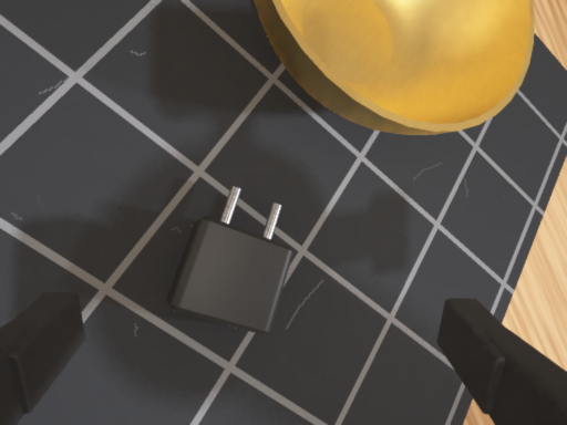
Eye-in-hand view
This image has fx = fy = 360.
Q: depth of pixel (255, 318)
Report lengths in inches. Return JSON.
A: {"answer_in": 5.3}
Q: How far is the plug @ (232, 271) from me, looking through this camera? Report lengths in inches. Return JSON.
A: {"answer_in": 5.3}
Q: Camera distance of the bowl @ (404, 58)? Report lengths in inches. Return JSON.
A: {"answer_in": 7.9}
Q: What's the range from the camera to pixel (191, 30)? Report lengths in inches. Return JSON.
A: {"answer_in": 6.4}
